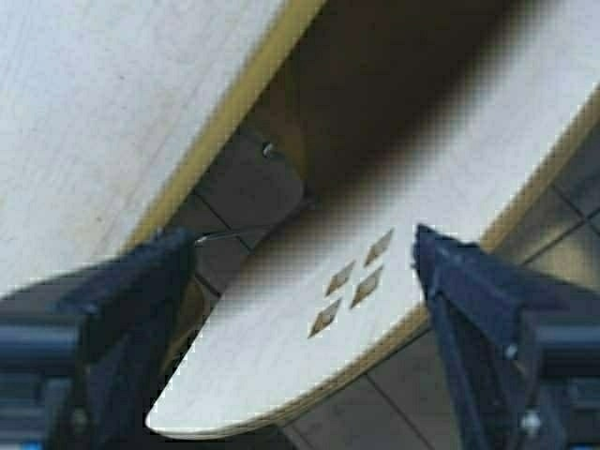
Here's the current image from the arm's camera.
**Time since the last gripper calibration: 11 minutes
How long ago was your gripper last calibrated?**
11 minutes ago

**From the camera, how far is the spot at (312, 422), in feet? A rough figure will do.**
5

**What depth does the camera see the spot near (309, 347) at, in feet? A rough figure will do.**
1

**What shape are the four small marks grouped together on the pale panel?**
They are diamond-shaped.

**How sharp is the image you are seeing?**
Rather soft and low-resolution

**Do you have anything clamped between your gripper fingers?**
No, your fingers are wide apart and nothing appears to be clamped between them.

